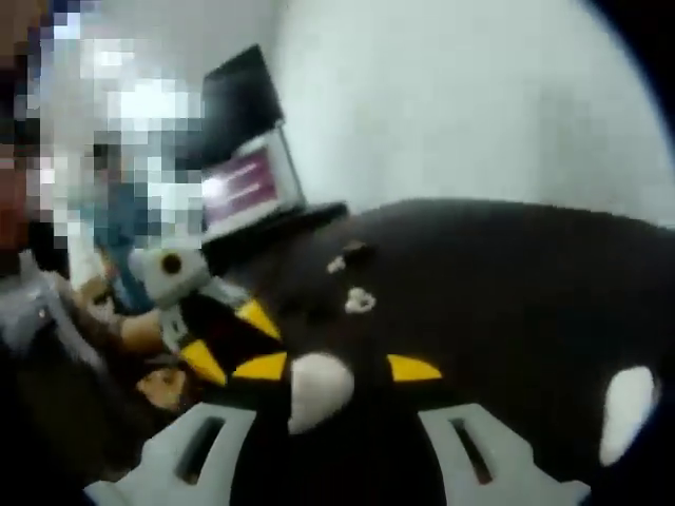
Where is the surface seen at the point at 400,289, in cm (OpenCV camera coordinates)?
(6.9, 3.9, 23.7)

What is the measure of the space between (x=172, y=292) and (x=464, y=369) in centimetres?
26.2

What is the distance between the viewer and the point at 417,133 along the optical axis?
0.636 meters

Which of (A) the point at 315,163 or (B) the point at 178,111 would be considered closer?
(B) the point at 178,111

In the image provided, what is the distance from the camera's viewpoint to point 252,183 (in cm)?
75.1

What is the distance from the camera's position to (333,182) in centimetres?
142.8

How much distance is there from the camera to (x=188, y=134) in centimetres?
67.3

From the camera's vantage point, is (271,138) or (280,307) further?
(271,138)

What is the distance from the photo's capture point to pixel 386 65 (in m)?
0.563

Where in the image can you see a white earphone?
[316,389]

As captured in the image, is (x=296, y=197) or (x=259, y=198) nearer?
(x=259, y=198)

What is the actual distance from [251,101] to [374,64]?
1.540ft

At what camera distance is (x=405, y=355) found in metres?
0.145

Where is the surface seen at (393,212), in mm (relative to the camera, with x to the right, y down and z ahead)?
(172, -127, 661)

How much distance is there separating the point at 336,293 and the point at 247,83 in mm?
742

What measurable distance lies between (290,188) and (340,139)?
4.396 ft

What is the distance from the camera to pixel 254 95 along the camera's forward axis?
56.3 cm

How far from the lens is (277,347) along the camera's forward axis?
0.523 ft
